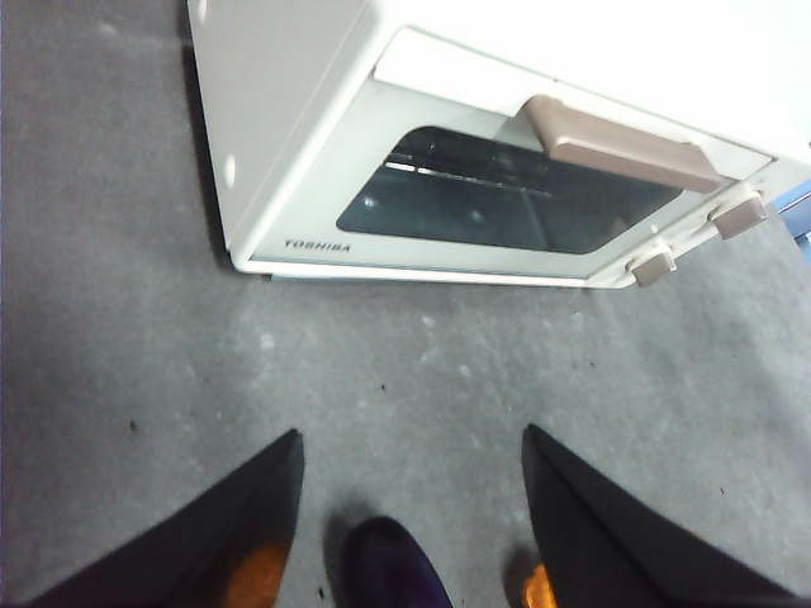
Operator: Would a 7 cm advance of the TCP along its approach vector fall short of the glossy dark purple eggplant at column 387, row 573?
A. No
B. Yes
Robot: B
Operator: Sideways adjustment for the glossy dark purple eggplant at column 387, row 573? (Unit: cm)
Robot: 1.5 cm to the left
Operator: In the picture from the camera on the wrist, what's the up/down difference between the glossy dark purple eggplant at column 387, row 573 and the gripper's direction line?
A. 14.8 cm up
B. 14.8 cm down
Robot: B
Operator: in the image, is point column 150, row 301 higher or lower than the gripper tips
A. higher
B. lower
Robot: A
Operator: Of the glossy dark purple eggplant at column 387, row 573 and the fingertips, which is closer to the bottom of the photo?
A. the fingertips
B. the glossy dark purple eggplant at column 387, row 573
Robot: B
